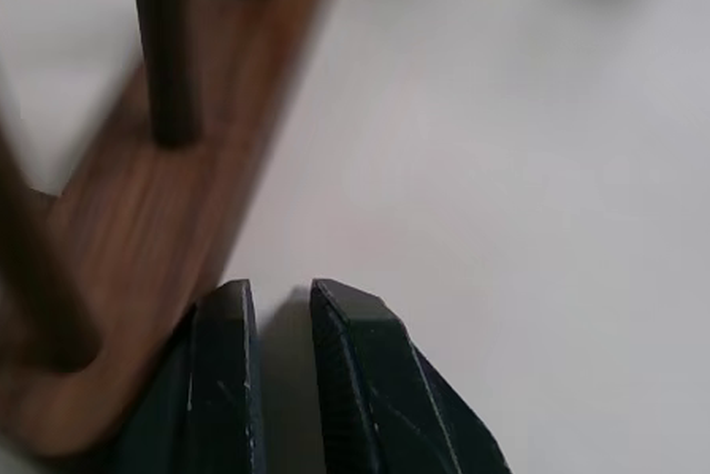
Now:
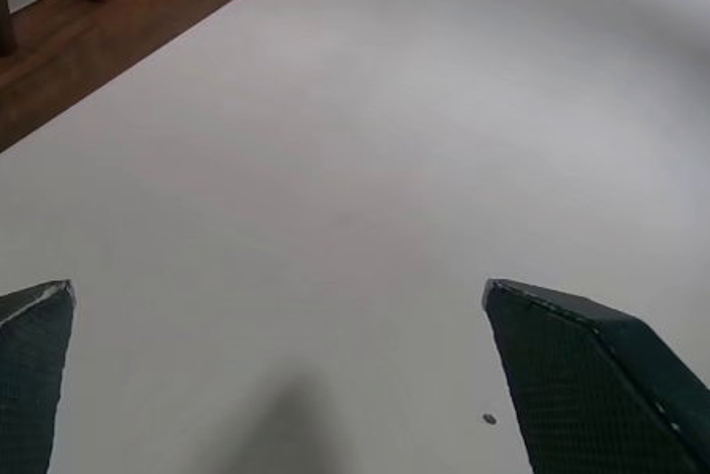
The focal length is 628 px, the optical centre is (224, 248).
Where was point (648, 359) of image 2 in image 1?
on the gripper
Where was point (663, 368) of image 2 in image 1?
on the gripper
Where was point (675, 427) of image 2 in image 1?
on the gripper
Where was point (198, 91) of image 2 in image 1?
hidden
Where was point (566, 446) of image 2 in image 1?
on the gripper
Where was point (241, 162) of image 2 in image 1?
hidden
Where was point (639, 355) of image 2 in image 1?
on the gripper
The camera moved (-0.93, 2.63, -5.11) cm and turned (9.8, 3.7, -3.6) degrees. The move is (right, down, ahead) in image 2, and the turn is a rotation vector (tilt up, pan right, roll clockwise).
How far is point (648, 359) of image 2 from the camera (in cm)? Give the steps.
In image 1: it moves with the camera, so can't triangulate
Depth by eye ≈ 6.9 cm
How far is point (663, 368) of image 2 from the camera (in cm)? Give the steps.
In image 1: it moves with the camera, so can't triangulate
Depth by eye ≈ 6.7 cm
